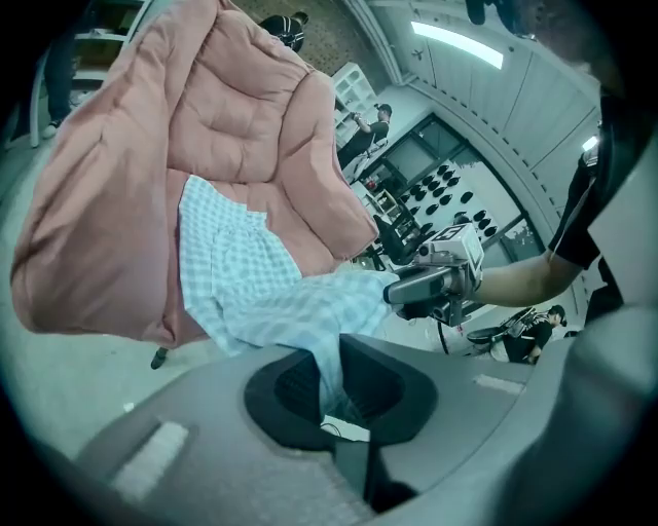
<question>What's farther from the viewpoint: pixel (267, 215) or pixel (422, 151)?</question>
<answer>Pixel (422, 151).</answer>
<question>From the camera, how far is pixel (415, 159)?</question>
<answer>2.53 m.</answer>
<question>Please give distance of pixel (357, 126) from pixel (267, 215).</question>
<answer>3.26 m.</answer>
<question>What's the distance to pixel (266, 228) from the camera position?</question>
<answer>0.42 m.</answer>
